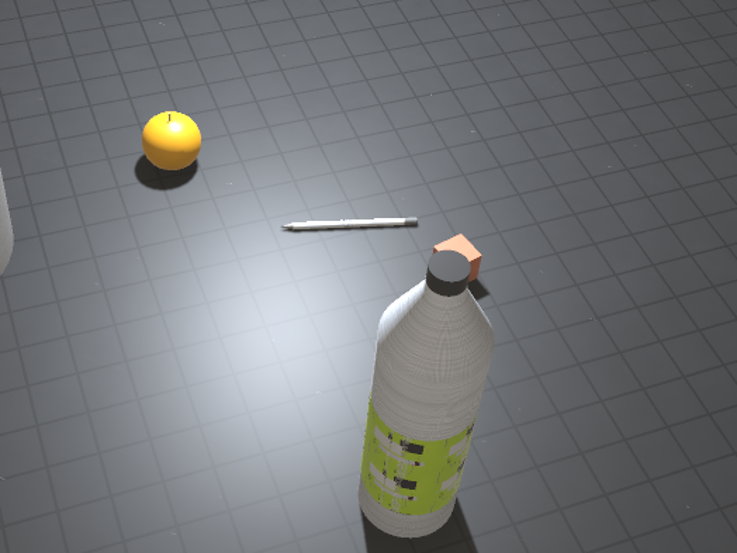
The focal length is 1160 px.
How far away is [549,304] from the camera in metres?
1.20

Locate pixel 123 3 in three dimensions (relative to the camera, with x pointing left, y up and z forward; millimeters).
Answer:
(315, 350, 1487)

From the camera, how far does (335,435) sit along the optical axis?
1.08 metres

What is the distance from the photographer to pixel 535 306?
1.20 metres

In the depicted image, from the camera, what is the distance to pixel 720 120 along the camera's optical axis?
55.88 inches

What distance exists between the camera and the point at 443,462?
928 mm

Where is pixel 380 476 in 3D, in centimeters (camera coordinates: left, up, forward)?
(-1.0, -16.6, 96.1)

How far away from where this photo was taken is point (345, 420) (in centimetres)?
109.2

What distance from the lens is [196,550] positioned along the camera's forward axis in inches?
39.06

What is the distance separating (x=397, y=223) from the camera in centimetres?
125.8

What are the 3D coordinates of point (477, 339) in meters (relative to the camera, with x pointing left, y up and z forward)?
(-0.079, -0.046, 0.843)

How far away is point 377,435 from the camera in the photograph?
0.93 m
